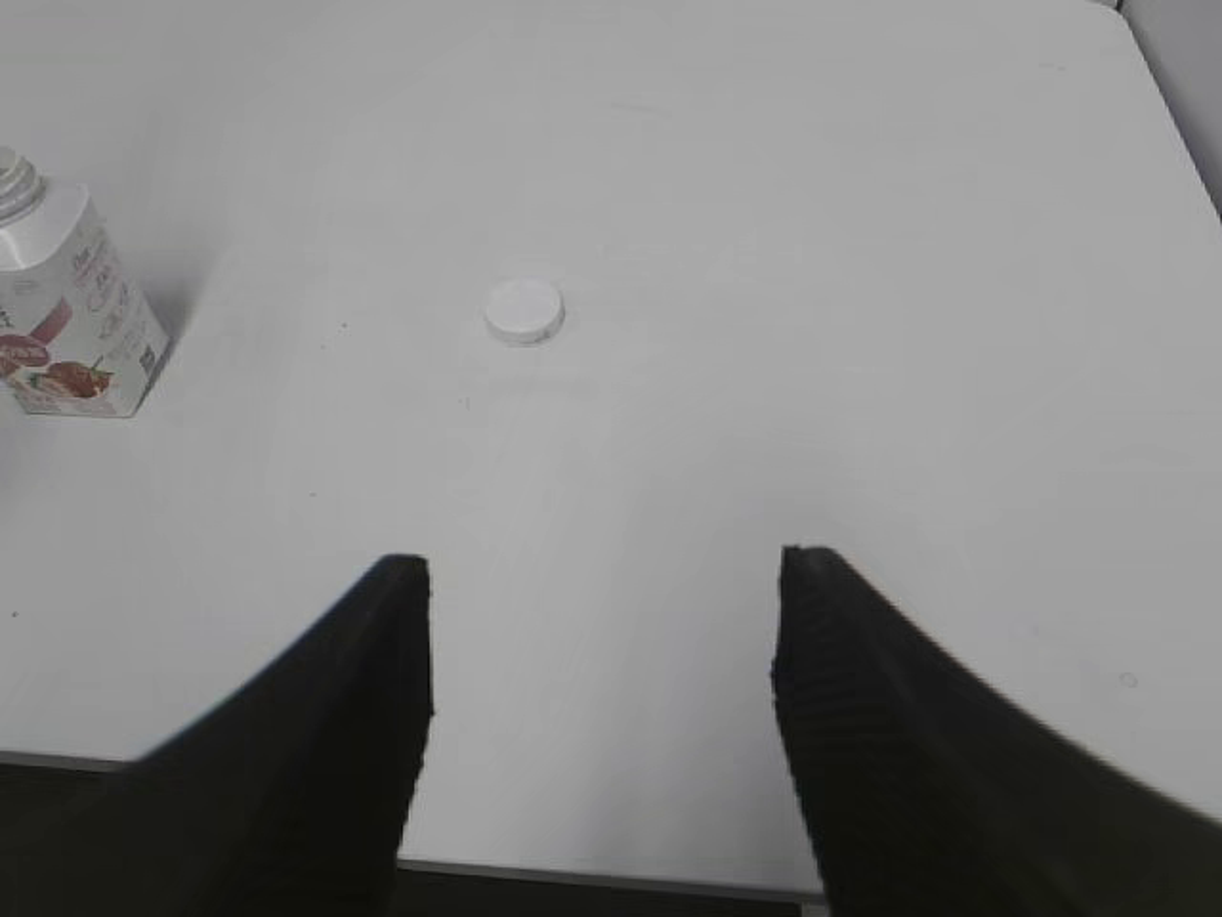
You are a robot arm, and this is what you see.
If a text caption were centered exactly between the bottle located at (x=83, y=339) and the round white cap located at (x=524, y=314), on which side of the caption would the bottle located at (x=83, y=339) be: left or right? -> Left
Seen from the camera, which direction should I sweep my arm to get from the round white cap located at (x=524, y=314) over to the bottle located at (x=83, y=339): right or left? -> Left
